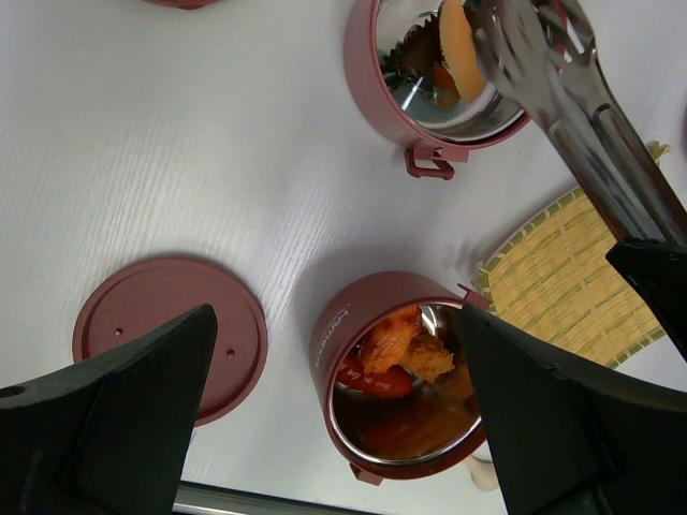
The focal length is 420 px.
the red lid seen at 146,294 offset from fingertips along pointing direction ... 0.105 meters
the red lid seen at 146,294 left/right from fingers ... left by 0.151 meters
